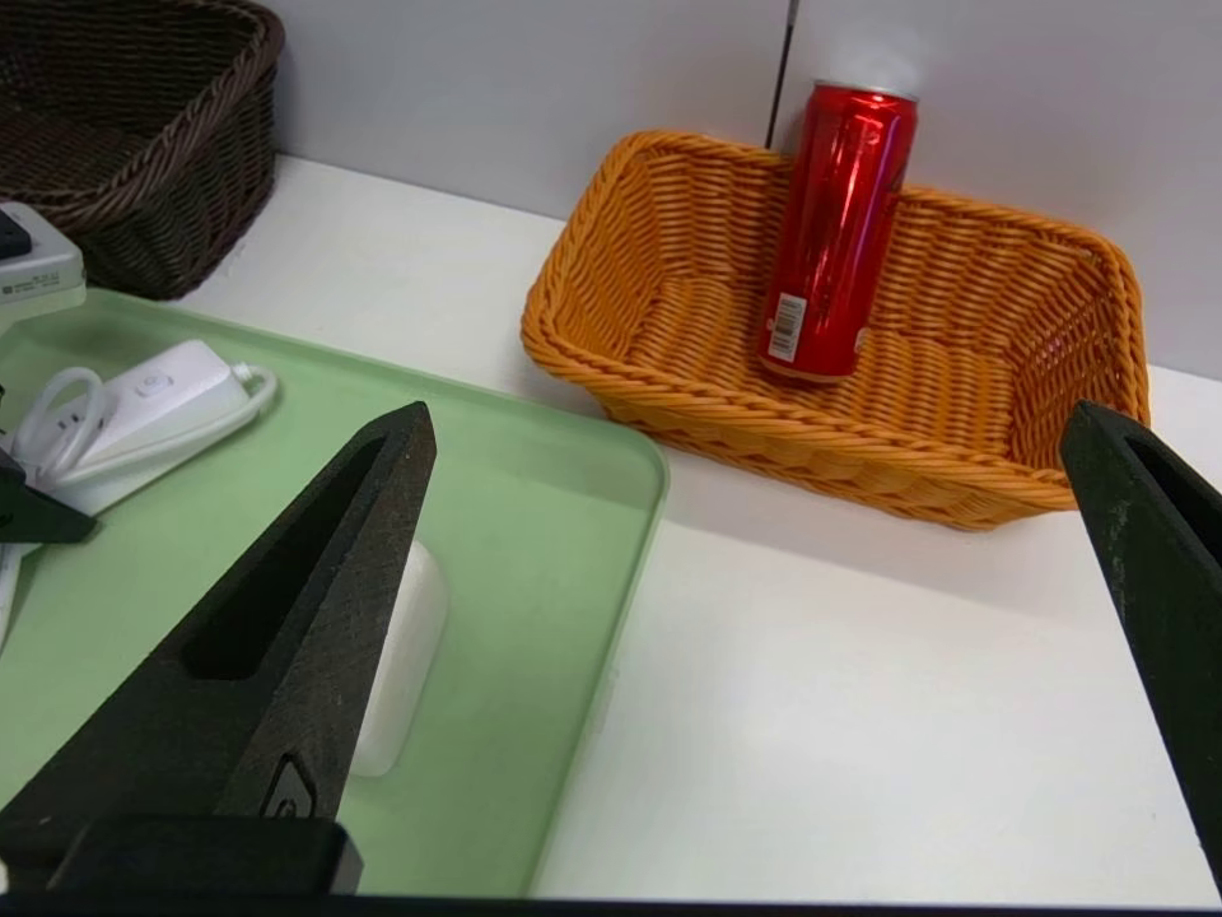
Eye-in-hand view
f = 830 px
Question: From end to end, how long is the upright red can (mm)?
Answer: 148

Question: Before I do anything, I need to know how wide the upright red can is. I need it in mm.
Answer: 56

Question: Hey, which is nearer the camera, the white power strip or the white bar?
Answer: white bar

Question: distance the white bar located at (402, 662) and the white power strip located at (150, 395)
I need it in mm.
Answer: 200

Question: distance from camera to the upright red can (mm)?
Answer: 420

